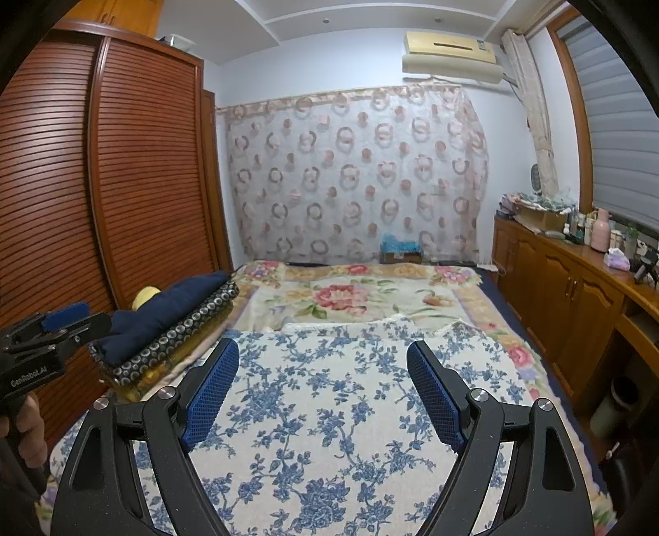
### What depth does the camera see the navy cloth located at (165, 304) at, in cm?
38.6 cm.

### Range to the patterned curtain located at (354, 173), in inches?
77.3 in.

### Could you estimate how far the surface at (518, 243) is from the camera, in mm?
1433 mm.

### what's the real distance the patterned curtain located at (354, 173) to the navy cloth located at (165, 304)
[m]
1.884 m.

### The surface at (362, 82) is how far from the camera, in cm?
164.7 cm.

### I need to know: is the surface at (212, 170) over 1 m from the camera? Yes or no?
Yes.

